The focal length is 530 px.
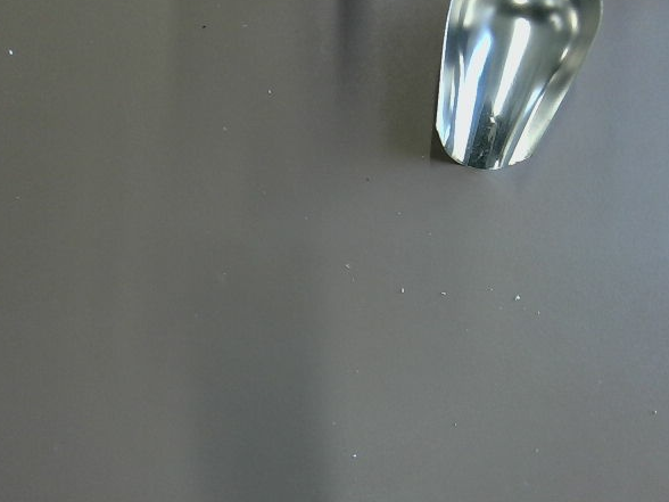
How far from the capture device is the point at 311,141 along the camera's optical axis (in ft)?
1.258

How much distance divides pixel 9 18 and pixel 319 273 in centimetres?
30.6

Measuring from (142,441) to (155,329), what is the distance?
0.262 ft

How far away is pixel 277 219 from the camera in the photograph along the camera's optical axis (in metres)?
0.382

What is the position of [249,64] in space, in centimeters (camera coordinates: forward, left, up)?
(38.8, 6.3, 13.8)

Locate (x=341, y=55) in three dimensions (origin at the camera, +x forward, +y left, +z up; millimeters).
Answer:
(386, -5, 144)

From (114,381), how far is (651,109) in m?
0.433

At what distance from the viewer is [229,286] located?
38.1 cm

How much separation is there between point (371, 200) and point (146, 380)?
20.8 cm

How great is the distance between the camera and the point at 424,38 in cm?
38.4

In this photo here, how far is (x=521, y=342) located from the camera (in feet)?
1.220

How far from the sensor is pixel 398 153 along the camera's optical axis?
38.1cm

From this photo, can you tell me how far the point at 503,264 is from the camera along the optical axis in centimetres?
37.5

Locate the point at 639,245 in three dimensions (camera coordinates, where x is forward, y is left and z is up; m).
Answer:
(0.371, -0.215, 0.004)

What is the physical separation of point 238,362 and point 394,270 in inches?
5.12

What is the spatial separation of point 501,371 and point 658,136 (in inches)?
7.95

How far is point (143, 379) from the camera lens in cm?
38.0

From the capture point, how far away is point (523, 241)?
1.230 ft
